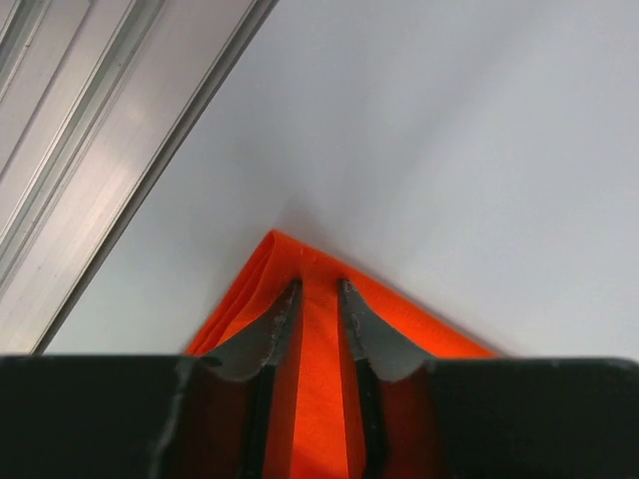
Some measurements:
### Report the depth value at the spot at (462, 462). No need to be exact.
28 mm

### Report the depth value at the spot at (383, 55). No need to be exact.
126 mm

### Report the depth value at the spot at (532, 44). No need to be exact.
128 mm

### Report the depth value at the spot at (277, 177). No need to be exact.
139 mm

